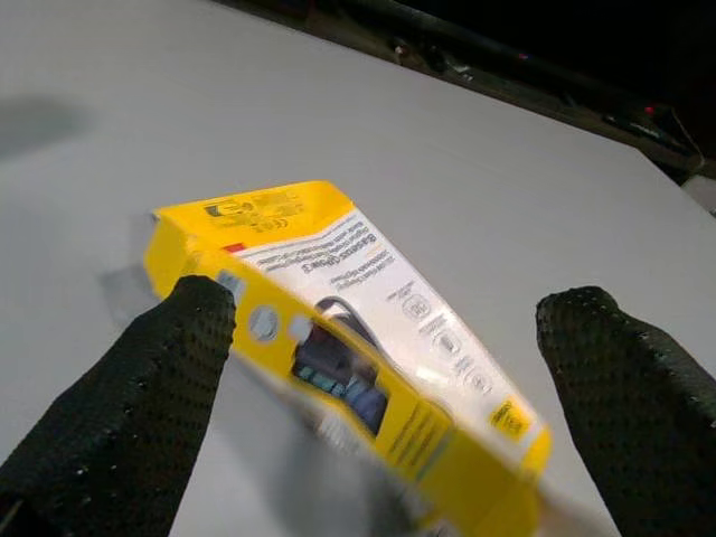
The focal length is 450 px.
Measured from the camera, the spot at (67, 402) is 6.2 cm away.
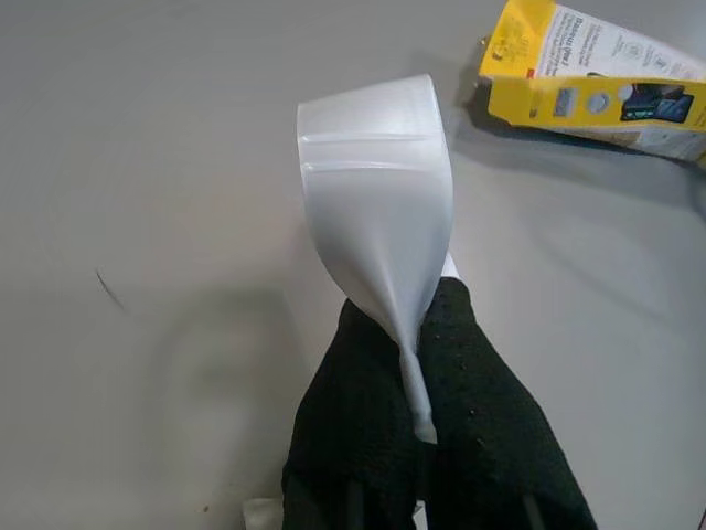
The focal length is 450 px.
Measured from the camera, the spot at (408, 261) is 7.3 cm away.
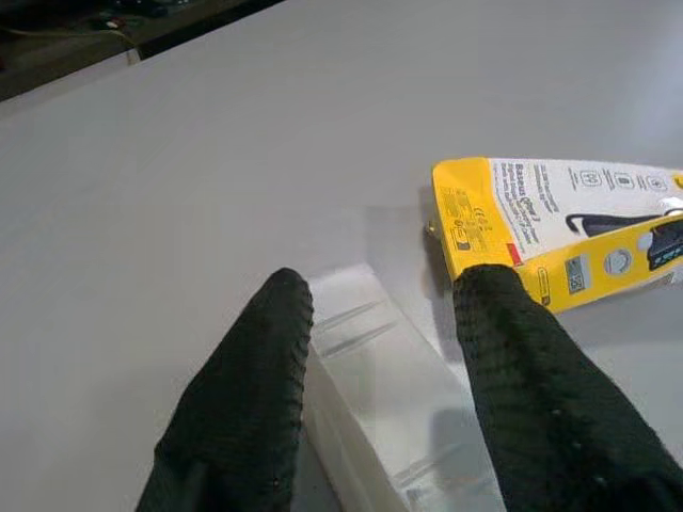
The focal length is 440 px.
Measured from the camera, the spot at (531, 179) is 27.8 cm away.
